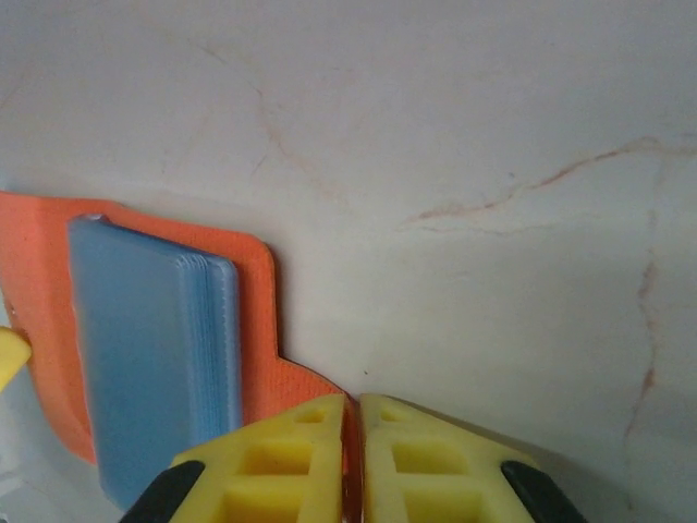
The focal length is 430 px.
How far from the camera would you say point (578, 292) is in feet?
0.221

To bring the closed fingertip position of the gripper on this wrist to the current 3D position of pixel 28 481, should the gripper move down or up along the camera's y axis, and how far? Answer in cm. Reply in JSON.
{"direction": "down", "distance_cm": 9.0}

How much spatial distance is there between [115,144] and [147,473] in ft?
0.322

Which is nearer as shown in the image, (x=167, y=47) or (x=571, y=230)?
(x=571, y=230)

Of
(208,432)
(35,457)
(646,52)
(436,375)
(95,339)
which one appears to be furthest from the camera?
(35,457)

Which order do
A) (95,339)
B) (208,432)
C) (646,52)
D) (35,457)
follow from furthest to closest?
1. (35,457)
2. (95,339)
3. (208,432)
4. (646,52)

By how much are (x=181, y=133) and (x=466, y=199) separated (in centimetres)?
7.5

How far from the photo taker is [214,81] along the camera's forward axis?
0.098 m

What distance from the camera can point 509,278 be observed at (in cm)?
7.3

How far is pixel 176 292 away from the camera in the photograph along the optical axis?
0.098 m

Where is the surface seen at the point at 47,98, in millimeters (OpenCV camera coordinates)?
(-98, -53, 138)

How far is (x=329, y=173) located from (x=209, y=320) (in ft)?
0.142

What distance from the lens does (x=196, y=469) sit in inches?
2.46

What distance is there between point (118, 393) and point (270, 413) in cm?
5.4

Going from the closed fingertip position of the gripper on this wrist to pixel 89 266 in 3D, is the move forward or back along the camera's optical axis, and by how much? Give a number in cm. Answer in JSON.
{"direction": "forward", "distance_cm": 2.7}

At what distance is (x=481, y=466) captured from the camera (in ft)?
0.207

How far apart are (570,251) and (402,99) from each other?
38mm

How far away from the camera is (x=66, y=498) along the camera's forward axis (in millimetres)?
214

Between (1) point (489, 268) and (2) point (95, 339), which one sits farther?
(2) point (95, 339)

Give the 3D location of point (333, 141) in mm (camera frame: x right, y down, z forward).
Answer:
(-3, -24, 85)

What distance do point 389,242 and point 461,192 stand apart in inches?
0.67

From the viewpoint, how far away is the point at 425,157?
7.6cm

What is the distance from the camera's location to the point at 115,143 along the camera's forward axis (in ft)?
0.406

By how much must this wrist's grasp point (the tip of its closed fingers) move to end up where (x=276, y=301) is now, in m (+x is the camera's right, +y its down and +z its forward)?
(-0.018, -0.024, 0.010)

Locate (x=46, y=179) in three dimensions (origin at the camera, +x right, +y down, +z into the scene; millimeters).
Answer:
(-107, -29, 151)

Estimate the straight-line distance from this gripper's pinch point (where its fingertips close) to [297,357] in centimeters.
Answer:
1.9

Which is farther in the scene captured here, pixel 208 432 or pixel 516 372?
pixel 208 432
